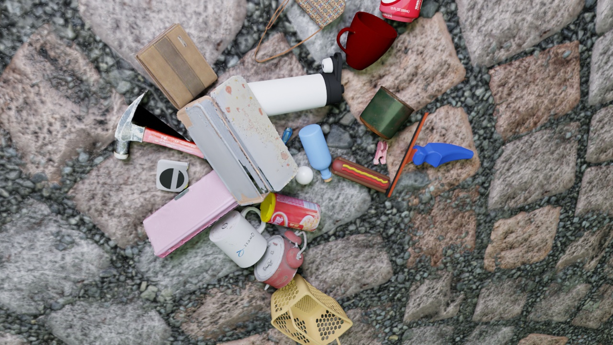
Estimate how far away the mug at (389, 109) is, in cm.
91.7
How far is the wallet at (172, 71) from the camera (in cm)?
77.3
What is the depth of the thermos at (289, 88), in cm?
83.8
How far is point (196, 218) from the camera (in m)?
0.88
